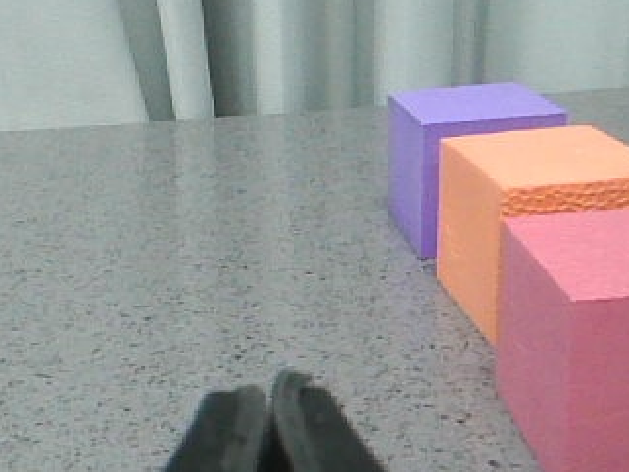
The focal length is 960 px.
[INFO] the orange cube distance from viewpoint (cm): 31.8
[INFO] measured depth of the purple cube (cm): 41.1
